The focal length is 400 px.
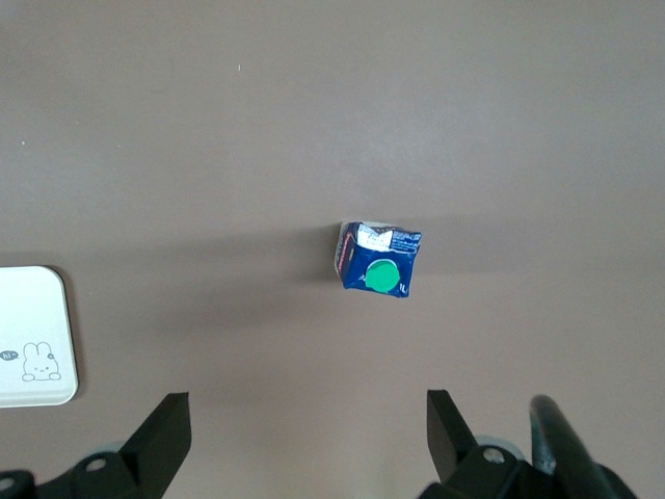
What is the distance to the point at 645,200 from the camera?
0.589m

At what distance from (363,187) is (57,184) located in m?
0.443

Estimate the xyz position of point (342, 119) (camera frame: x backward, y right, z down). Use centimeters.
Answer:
(-56.8, 1.1, -18.7)

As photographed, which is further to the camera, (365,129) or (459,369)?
(459,369)

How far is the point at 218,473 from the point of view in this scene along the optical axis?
658mm

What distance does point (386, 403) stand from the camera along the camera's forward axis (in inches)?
25.20

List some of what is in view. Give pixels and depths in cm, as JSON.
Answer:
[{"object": "tray", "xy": [32, 349], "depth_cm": 61.0}]

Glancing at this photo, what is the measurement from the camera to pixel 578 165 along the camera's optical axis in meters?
0.581

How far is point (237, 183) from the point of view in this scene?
0.581 metres

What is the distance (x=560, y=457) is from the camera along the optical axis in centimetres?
10.3

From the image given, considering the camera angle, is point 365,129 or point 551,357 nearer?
point 365,129

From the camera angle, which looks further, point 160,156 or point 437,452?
point 160,156

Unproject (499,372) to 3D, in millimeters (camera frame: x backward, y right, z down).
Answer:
(-633, 260, 192)

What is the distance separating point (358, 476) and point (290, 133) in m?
0.558

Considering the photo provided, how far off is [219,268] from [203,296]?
0.168 ft

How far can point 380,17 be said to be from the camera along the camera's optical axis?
21.47 inches

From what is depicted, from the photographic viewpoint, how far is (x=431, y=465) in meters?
0.660

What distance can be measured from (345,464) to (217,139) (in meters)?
0.548
